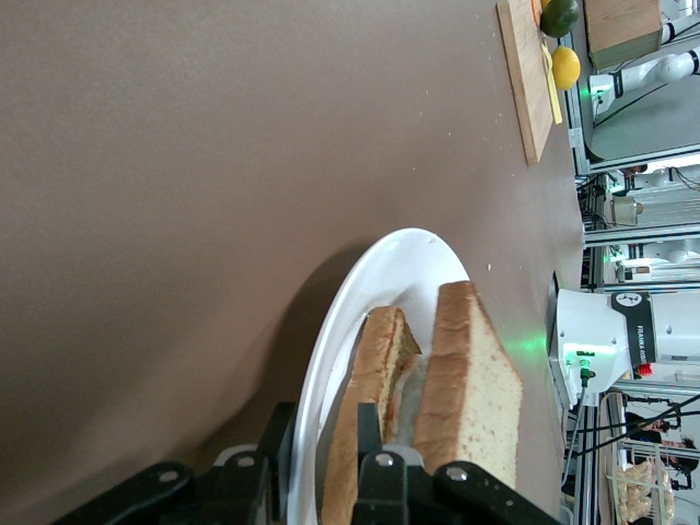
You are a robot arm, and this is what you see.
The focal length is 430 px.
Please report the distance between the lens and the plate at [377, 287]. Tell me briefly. That's 216 mm.
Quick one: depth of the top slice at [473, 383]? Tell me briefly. 189 mm.
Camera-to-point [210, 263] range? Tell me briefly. 154 mm, roughly.
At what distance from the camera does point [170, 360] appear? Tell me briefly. Roughly 137 mm.
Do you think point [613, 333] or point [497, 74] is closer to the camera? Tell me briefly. The closer one is point [497, 74].
